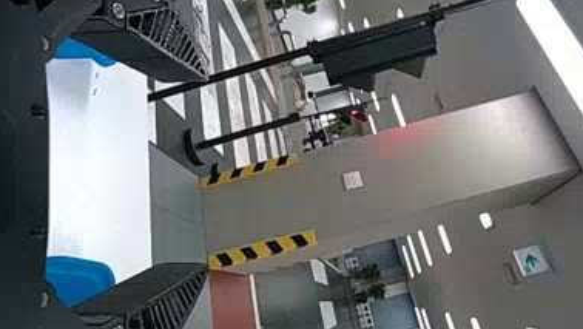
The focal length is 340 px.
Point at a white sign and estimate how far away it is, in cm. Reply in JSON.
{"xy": [529, 257], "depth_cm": 297.3}
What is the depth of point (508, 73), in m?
2.867
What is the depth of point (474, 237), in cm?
478.8
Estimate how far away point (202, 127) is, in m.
3.044
